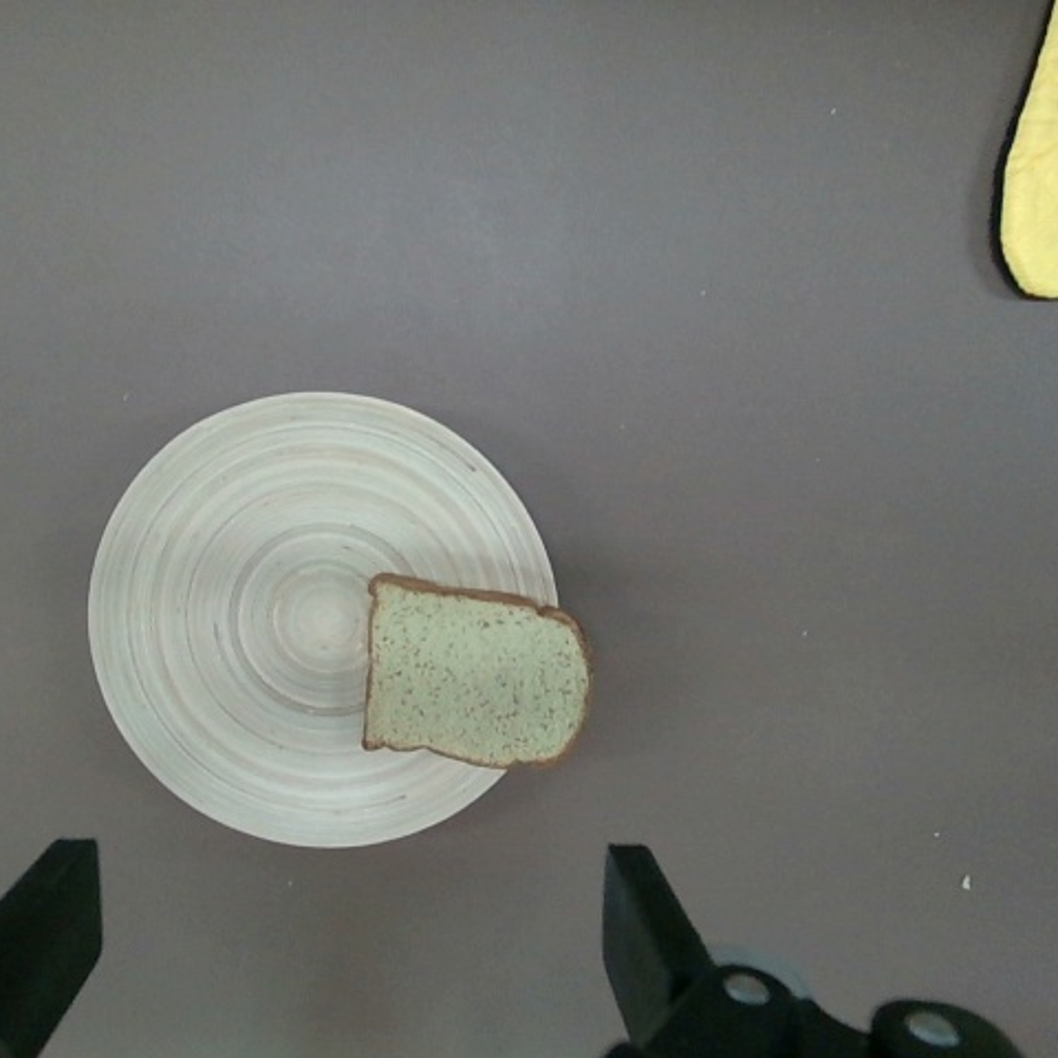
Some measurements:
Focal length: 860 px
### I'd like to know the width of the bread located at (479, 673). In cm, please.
Maybe 13.8 cm.

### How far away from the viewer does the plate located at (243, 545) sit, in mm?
Around 553 mm.

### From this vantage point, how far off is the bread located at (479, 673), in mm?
I'd estimate 529 mm.

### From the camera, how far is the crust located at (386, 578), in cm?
I'd estimate 54.7 cm.

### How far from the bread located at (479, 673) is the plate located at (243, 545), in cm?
That's roughly 17.2 cm.

